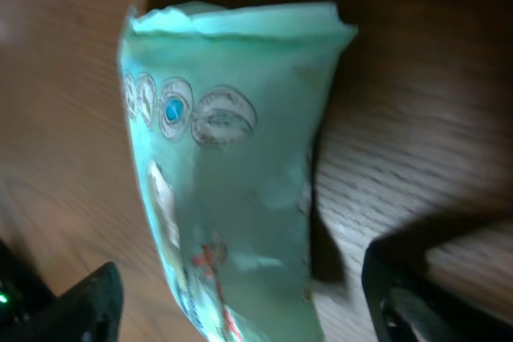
[request] Say how far the tool tip is from the teal tissue pack near <228, 69>. In inches, please.
[reply] 2.5
